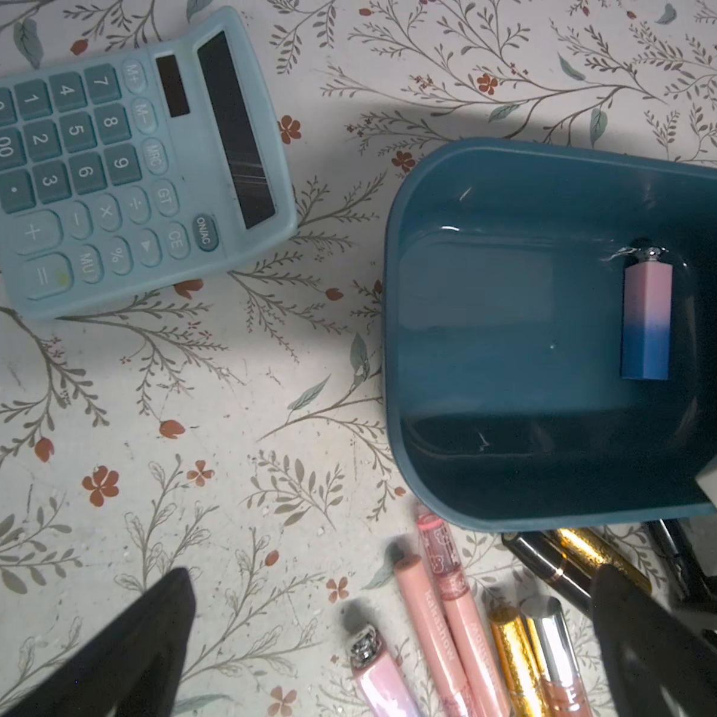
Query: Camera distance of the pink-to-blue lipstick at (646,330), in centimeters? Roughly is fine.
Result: Approximately 25 centimeters.
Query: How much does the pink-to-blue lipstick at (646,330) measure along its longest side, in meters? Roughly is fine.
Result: Best guess, 0.09 meters.
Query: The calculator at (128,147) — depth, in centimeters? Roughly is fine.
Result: I'd estimate 20 centimeters.
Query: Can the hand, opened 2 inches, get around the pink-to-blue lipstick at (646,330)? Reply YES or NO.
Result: YES
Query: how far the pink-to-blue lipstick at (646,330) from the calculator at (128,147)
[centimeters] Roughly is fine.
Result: Around 31 centimeters.
